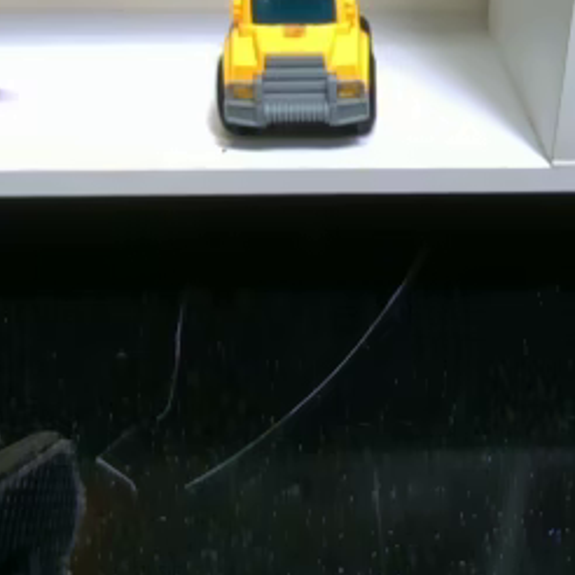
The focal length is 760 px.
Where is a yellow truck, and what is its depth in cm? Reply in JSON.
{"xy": [295, 85], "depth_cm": 28.2}
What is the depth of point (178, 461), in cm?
29.4
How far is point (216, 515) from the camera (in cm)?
27.3
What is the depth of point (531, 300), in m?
0.39
